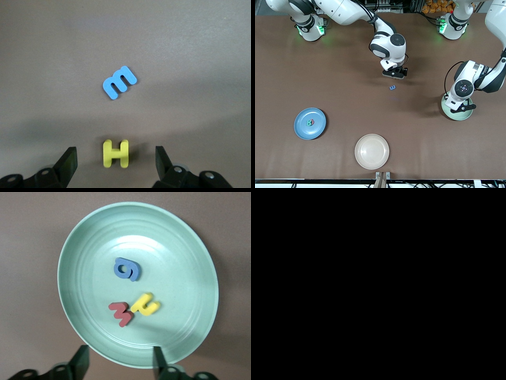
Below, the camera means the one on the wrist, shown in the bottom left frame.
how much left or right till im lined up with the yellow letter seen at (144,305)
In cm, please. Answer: Right by 2.8 cm
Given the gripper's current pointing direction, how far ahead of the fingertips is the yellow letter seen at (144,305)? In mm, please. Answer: 49 mm
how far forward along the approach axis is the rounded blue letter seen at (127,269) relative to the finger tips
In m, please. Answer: 0.045 m
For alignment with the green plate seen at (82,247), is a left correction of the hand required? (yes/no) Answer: Yes
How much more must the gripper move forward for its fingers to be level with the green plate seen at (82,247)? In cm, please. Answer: 6.1 cm
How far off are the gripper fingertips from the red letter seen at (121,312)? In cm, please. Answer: 7.0 cm
